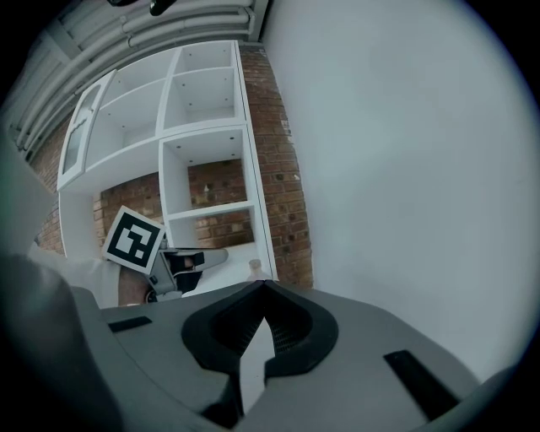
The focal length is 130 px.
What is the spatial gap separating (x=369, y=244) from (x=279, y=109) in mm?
874

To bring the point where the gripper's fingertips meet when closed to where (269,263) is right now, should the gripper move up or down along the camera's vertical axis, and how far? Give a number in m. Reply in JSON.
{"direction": "down", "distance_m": 0.087}

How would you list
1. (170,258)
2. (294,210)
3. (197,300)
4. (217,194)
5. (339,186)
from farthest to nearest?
(294,210), (217,194), (339,186), (170,258), (197,300)

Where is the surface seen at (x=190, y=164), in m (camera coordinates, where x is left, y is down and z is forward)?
(0.354, -0.233, 0.492)

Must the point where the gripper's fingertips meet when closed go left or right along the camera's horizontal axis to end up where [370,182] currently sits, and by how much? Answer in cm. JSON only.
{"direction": "right", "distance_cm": 30.2}

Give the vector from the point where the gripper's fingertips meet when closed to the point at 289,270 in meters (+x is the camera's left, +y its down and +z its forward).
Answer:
(-0.125, 0.259, 0.604)

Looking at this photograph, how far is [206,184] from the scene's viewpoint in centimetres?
59.5

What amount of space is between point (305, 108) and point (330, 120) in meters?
0.191

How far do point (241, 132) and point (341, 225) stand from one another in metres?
0.492

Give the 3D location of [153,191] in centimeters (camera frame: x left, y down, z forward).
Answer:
(60.8, -13.3, 52.8)

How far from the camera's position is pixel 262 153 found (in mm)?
656

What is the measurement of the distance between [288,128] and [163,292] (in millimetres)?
880

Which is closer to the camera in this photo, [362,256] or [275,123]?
[362,256]

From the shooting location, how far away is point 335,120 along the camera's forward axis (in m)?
0.362

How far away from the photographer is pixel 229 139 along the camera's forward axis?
386mm

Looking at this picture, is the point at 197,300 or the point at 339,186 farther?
the point at 339,186

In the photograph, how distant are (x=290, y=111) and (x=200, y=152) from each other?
566 millimetres

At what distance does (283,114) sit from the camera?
669mm

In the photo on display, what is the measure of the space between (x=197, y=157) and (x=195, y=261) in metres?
0.451

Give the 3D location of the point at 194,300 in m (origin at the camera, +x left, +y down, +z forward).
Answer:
(0.047, 0.052, 0.064)

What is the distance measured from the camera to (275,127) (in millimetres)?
663

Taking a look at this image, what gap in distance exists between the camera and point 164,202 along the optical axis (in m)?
0.299

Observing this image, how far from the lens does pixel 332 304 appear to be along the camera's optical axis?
0.062m

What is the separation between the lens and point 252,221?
1.658 ft

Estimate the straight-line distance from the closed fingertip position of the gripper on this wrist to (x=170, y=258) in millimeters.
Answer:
141

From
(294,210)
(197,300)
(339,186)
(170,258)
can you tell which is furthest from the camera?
(294,210)
